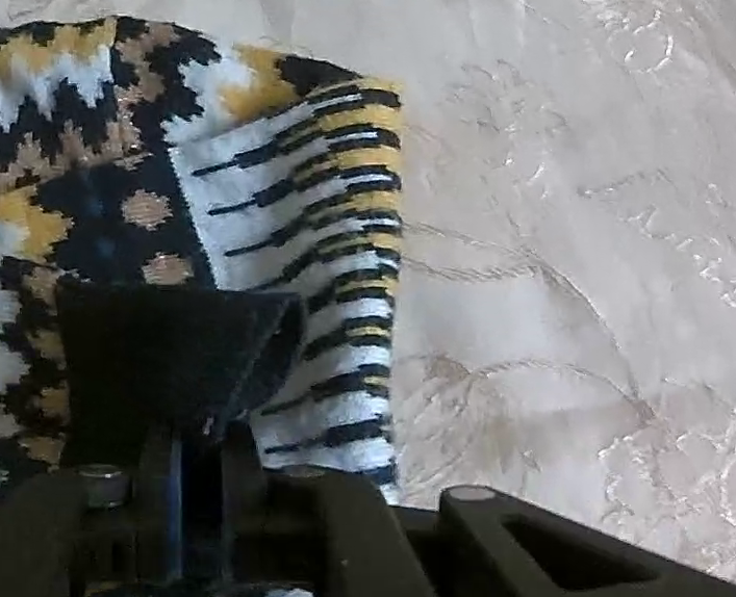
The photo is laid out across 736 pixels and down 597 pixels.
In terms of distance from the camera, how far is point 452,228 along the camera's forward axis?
0.685ft

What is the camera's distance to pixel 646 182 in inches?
8.20

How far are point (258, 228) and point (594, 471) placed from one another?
108 millimetres

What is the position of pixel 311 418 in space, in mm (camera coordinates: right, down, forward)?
(-13, 28, 178)

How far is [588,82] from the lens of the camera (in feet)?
0.72

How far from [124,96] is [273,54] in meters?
0.05

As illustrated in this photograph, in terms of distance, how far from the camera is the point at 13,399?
182 millimetres

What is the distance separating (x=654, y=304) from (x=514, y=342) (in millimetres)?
40

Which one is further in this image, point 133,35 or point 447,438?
point 133,35

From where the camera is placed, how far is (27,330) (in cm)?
18.9

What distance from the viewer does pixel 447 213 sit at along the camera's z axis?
0.21 meters

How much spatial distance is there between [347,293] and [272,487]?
0.09 m

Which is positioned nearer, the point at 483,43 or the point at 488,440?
the point at 488,440

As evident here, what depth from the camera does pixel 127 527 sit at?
0.09m

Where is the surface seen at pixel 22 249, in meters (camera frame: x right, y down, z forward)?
(-0.096, -0.014, 0.203)

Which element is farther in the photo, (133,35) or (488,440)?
(133,35)

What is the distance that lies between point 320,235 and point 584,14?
0.11m

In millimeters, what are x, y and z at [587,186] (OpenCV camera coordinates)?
(62, -30, 210)

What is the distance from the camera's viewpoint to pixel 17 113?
0.22 meters

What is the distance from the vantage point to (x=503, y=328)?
19.9 cm

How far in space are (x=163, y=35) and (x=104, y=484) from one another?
6.55 inches
